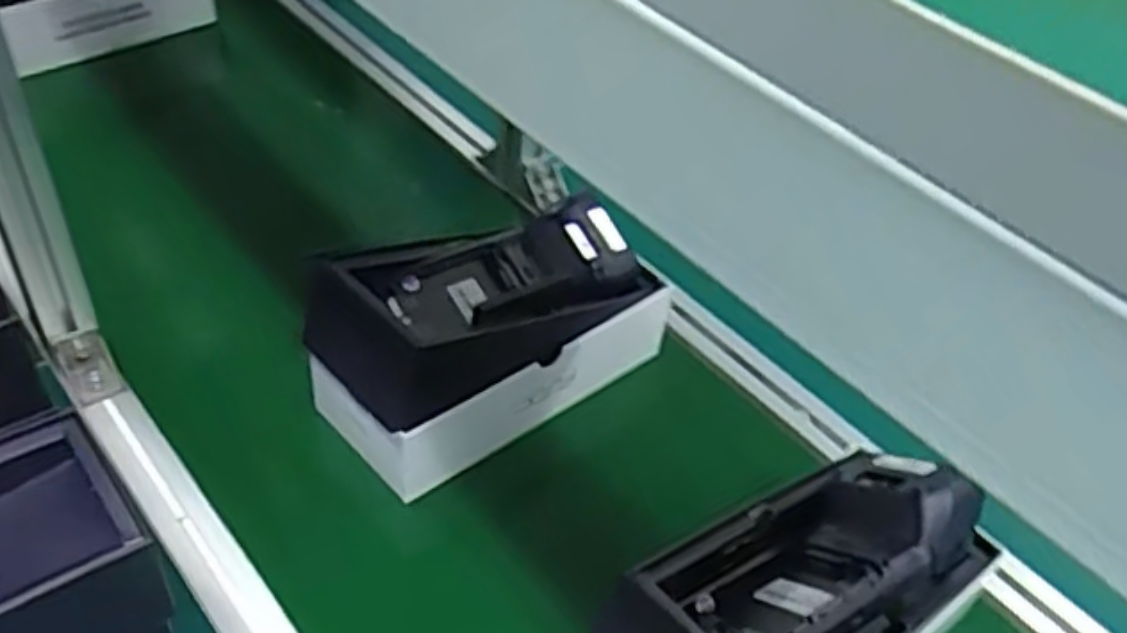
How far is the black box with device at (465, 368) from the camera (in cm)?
74.9
